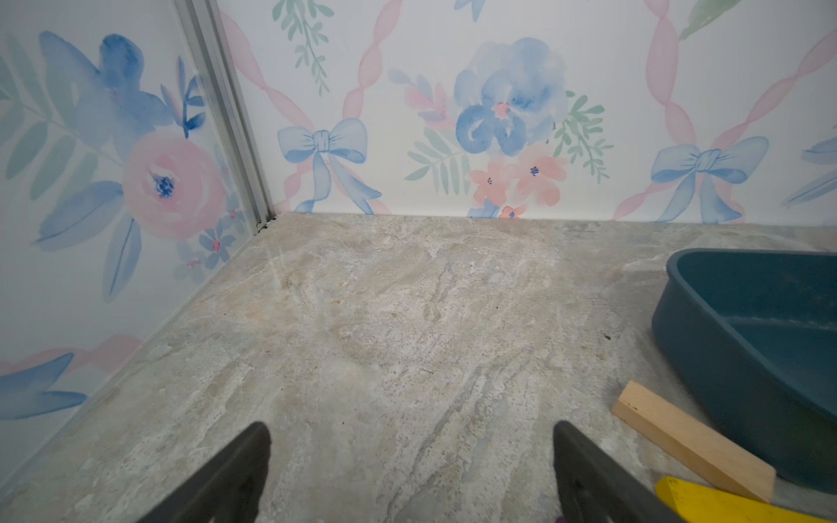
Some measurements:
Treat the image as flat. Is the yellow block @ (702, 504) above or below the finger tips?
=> Below.
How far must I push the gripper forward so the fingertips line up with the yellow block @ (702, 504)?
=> Approx. 2.2 centimeters.
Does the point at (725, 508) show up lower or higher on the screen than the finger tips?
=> Lower.
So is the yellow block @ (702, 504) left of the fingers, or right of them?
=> Right.
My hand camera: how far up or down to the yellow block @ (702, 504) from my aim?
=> Down 8.6 centimeters.
